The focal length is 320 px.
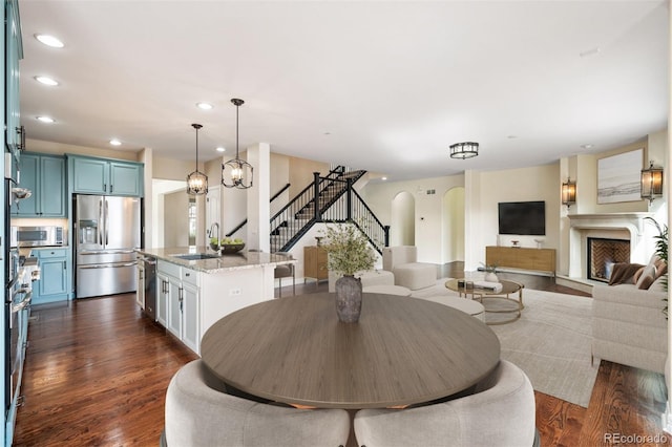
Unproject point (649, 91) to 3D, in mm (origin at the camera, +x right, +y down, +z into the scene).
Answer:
(3300, -1388, 3357)

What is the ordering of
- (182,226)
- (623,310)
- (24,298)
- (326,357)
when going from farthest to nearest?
(182,226) > (623,310) > (24,298) > (326,357)

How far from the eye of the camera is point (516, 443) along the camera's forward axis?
0.83 metres

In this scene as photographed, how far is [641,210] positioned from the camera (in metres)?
5.49

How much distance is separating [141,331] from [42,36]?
292cm

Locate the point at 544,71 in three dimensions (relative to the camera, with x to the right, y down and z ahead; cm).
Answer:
(189, -138, 289)

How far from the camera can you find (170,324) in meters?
3.38

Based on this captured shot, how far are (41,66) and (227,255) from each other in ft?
7.90

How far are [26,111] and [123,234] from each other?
7.39 ft

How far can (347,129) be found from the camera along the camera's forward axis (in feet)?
15.2

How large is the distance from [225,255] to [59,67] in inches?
91.2

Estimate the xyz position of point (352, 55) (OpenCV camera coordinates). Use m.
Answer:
(0.13, -1.38, 2.60)

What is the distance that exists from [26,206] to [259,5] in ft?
16.9

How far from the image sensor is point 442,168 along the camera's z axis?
312 inches

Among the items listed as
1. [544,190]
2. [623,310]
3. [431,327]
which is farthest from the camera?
[544,190]

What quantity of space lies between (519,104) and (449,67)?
139 cm

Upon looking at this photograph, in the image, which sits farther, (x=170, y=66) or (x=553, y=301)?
(x=553, y=301)

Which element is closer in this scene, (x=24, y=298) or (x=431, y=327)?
(x=431, y=327)

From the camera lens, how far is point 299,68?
2824 mm

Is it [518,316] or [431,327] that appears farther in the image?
[518,316]

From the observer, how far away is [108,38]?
237 cm

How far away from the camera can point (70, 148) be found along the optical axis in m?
5.55

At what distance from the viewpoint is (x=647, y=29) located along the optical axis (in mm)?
2312
